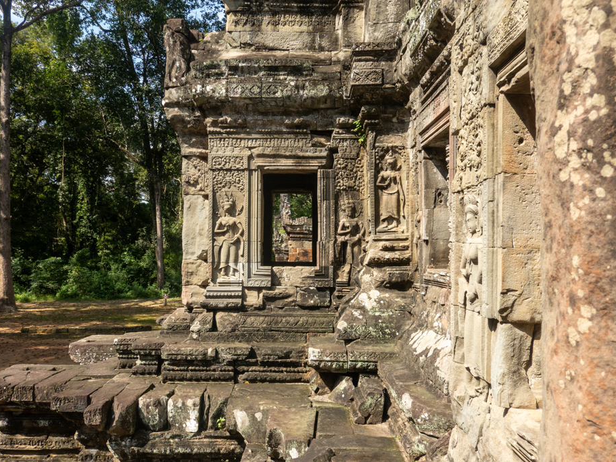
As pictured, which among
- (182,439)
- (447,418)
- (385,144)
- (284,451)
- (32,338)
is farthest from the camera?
(32,338)

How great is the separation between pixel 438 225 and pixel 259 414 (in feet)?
9.05

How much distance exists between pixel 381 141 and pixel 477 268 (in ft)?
10.4

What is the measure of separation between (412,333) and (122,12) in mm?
15773

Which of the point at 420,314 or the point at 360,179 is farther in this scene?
the point at 360,179

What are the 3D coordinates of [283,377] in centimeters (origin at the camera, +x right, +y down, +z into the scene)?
(-30, 179, 509)

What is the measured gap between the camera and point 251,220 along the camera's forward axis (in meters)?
5.70

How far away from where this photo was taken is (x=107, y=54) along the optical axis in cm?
1522

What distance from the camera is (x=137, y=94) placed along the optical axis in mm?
15550

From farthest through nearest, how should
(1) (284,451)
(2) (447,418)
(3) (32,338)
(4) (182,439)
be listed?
(3) (32,338), (4) (182,439), (1) (284,451), (2) (447,418)

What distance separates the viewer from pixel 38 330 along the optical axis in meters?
10.3

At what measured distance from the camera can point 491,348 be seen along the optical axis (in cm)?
248

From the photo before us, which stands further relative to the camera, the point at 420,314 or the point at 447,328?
the point at 420,314

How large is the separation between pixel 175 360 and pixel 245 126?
316 centimetres

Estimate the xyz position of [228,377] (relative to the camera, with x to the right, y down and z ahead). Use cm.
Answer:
(-96, 177, 502)

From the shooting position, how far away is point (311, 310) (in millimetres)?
5640

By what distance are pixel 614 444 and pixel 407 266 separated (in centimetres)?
426

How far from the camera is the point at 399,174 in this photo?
5395mm

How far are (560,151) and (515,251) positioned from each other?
1.36m

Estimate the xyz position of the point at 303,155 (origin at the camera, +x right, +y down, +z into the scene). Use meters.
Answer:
(-0.07, -1.04, 5.74)

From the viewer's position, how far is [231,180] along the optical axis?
572cm

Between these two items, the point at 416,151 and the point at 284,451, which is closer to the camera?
the point at 284,451

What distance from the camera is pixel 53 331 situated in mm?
10230
